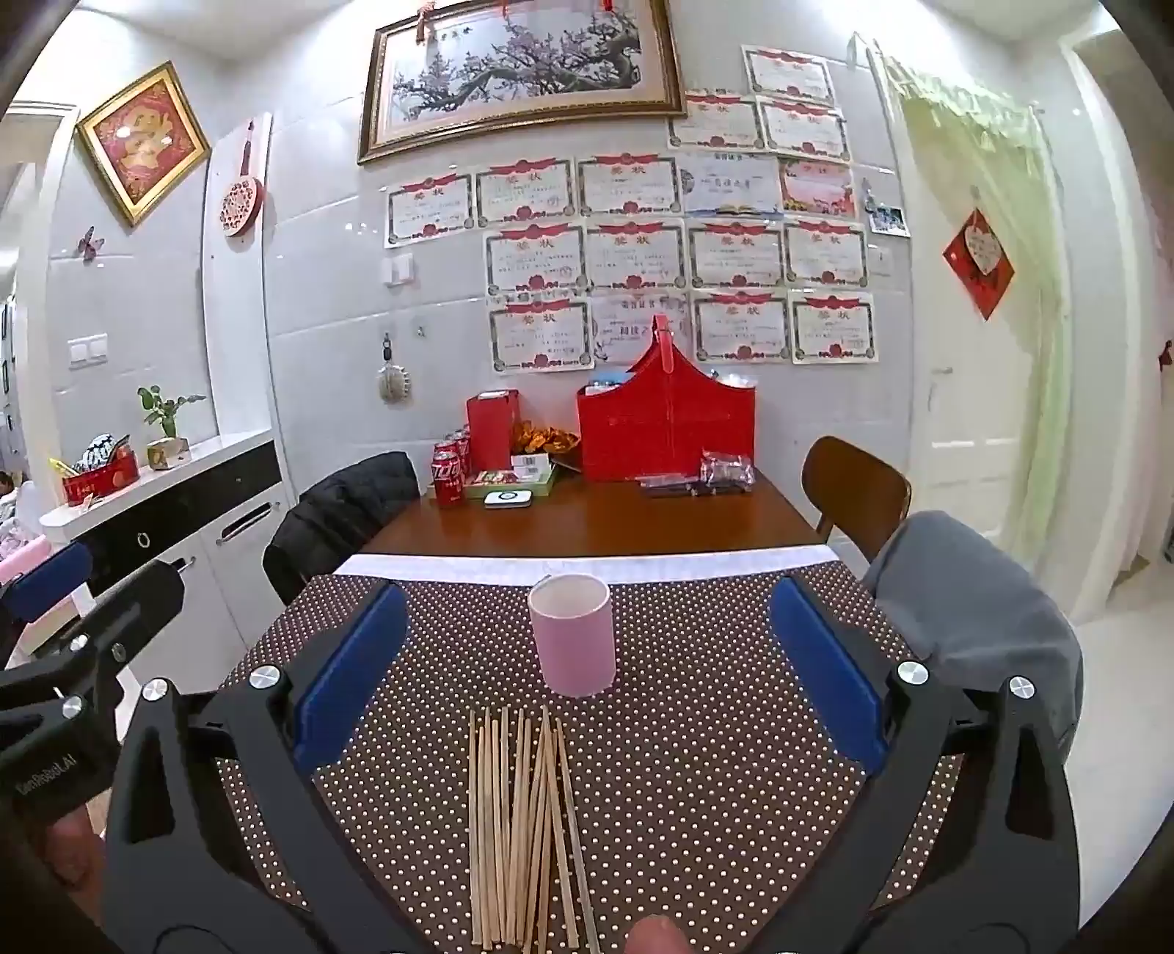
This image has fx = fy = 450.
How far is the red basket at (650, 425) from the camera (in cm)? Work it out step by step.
True size ≈ 40.6 cm
Edges: (577, 402), (754, 389)
Size in the image = √((754 - 577)² + (402 - 389)²) = 177 px
Depth = focal length · true size / size in the image = 450 · 40.6 / 177 = 103.2 cm
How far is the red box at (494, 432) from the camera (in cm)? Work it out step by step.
True size ≈ 11.4 cm
Edges: (470, 434), (515, 432)
Size in the image = √((515 - 470)² + (434 - 432)²) = 45 px
Depth = focal length · true size / size in the image = 450 · 11.4 / 45 = 114.0 cm
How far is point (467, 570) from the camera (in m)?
0.680
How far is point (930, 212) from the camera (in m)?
1.039
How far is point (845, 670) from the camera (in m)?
0.073
